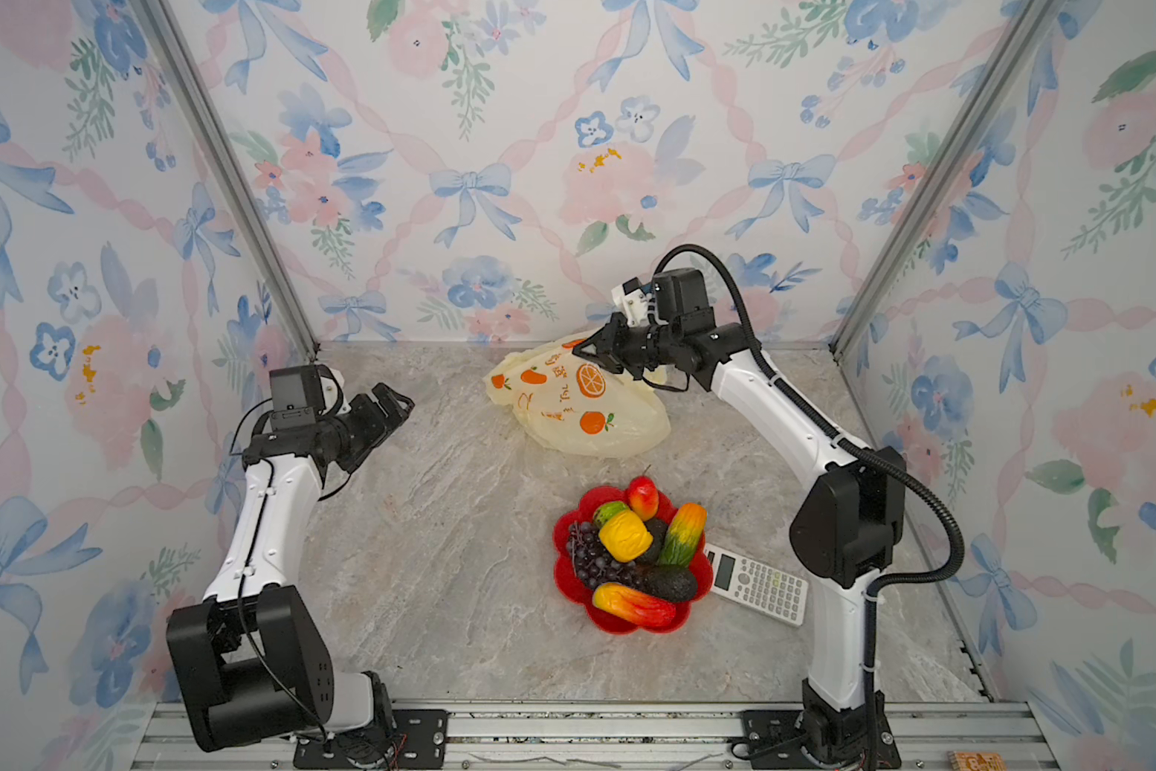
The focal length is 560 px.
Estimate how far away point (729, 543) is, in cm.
95.0
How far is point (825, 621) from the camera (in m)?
0.624
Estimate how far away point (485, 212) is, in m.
1.043
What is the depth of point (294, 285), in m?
1.159
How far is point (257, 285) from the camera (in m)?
1.085
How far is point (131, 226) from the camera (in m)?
0.734
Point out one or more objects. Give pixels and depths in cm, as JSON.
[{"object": "red flower-shaped bowl", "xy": [566, 581], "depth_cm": 86.6}, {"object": "white calculator", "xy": [780, 595], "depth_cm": 87.6}, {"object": "red yellow mango", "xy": [625, 602], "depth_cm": 81.0}, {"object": "red apple", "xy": [644, 494], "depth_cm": 91.7}, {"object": "purple grape bunch", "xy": [591, 560], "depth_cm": 88.3}, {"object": "yellow lemon", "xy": [626, 537], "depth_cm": 83.3}]
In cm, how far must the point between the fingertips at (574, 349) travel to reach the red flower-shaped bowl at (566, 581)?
36.4
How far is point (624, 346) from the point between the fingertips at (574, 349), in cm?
10.7
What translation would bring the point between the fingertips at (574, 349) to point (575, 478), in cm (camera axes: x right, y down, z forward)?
1.1, 22.5, 15.4
